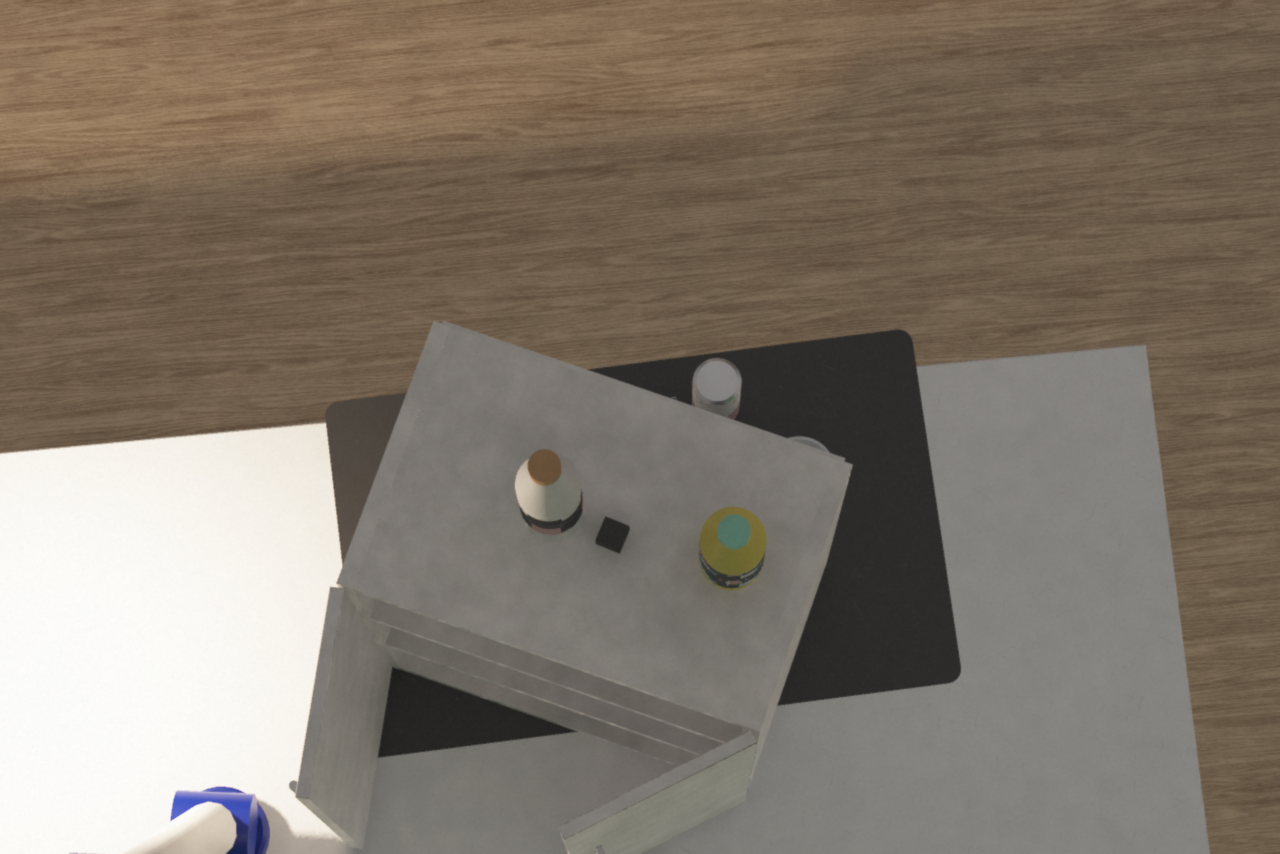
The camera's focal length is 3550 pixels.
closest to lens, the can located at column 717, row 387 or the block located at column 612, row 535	The block
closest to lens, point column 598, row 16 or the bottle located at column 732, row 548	The bottle located at column 732, row 548
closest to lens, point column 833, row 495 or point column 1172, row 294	Point column 833, row 495
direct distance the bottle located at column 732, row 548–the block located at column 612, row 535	0.17 m
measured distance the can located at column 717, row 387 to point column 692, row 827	0.49 m
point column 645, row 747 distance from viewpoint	3.90 m
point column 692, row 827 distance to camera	3.90 m
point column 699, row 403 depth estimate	3.89 m
